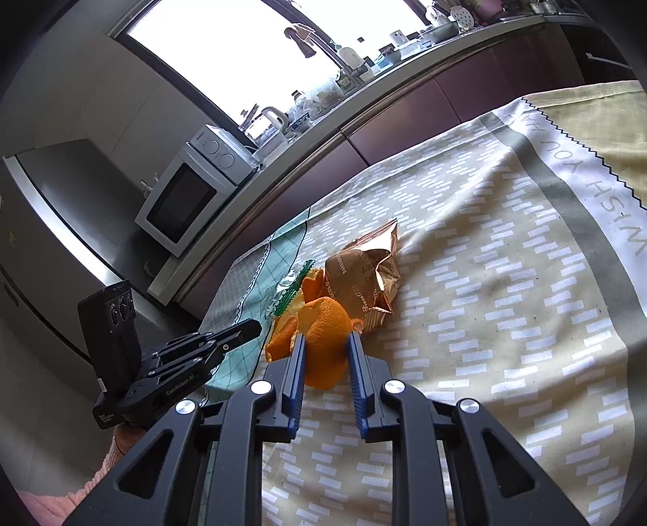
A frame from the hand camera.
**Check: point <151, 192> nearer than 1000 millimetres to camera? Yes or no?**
Yes

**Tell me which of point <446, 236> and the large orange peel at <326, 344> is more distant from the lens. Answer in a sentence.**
Seen from the camera, of point <446, 236> and the large orange peel at <326, 344> the further one is point <446, 236>.

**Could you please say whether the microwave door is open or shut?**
The microwave door is shut.

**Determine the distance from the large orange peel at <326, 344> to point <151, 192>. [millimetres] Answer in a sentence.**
The vector from the large orange peel at <326, 344> to point <151, 192> has a length of 907 millimetres.

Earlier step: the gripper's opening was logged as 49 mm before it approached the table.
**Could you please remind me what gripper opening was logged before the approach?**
49 mm

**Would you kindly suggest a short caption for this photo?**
Gripper reaching towards scraps on a kitchen table

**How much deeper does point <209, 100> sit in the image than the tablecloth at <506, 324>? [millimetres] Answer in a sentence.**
Subtracting the depth of the tablecloth at <506, 324> from that of point <209, 100> gives 805 millimetres.

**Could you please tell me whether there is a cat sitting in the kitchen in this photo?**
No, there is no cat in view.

